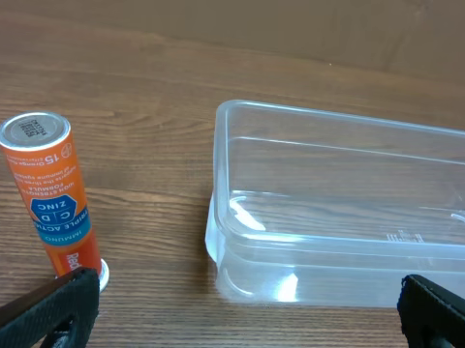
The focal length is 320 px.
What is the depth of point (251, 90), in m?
0.468
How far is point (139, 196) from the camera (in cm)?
28.7
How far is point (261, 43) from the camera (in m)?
0.572
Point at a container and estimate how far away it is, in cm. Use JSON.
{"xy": [354, 194], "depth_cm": 32.4}
